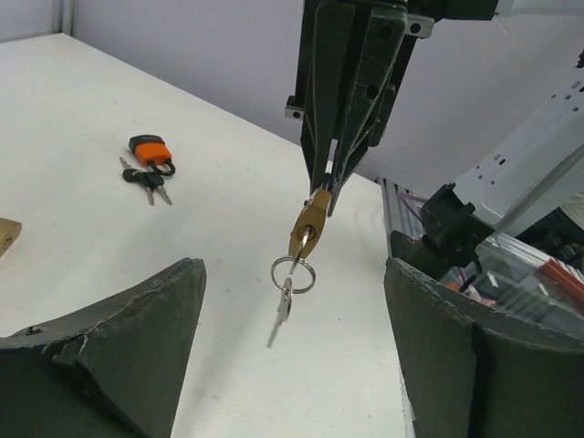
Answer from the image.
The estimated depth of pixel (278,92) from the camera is 73.2 cm.
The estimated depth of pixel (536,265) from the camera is 80.4 cm.
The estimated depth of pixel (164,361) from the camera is 10.6 cm.
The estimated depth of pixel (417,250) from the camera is 52.7 cm.
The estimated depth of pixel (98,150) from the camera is 47.0 cm.
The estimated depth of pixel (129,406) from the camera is 8.4 cm.
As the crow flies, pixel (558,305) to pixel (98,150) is 85.9 cm.
